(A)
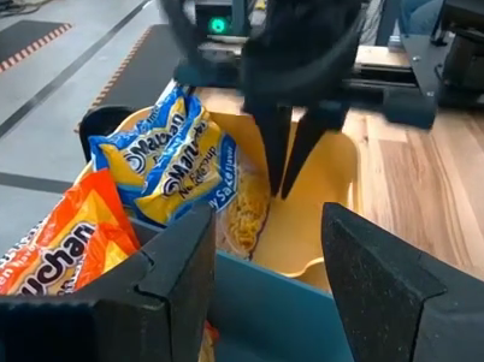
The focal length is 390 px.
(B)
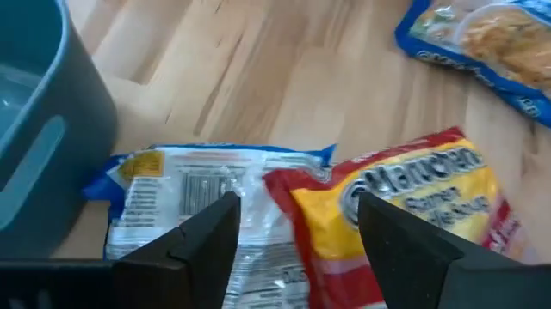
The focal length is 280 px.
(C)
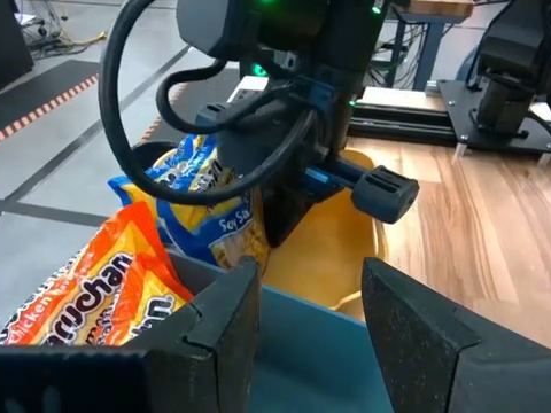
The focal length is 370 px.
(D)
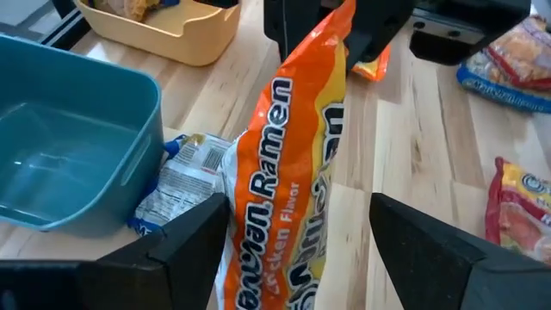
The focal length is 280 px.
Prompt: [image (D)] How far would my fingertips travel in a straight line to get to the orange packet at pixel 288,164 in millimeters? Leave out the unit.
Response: 28

